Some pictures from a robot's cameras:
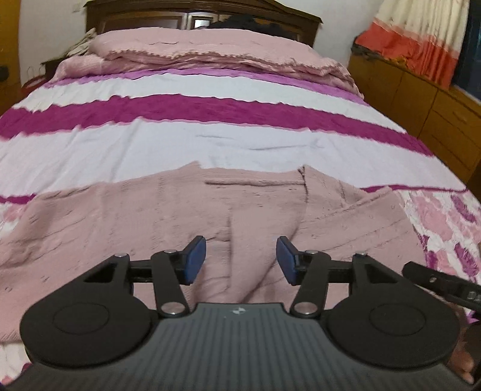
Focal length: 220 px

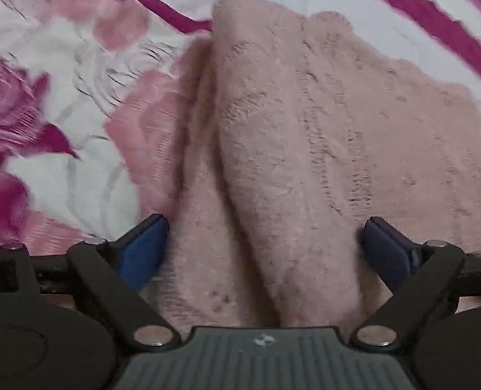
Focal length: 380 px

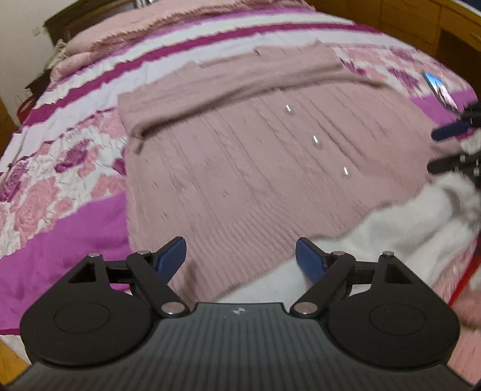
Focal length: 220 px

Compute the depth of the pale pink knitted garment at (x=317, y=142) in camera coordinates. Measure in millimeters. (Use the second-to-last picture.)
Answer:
150 mm
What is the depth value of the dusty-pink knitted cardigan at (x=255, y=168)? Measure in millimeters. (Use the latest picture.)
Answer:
246 mm
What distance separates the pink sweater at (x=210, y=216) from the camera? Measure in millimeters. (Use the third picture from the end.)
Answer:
238 mm
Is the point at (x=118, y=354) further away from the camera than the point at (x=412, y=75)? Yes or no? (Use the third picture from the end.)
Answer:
no
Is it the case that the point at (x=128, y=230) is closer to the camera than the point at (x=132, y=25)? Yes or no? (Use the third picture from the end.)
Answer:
yes
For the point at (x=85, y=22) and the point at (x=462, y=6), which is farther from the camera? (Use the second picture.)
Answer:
the point at (x=462, y=6)
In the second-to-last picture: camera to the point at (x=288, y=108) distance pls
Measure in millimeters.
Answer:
148 mm
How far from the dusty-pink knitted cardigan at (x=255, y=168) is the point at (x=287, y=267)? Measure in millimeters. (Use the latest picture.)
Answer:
116 mm
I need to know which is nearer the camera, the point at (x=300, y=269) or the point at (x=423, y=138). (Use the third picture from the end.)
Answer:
the point at (x=300, y=269)
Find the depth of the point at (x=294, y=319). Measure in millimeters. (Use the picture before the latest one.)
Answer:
125 mm
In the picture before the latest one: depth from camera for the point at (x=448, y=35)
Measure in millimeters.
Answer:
470 mm
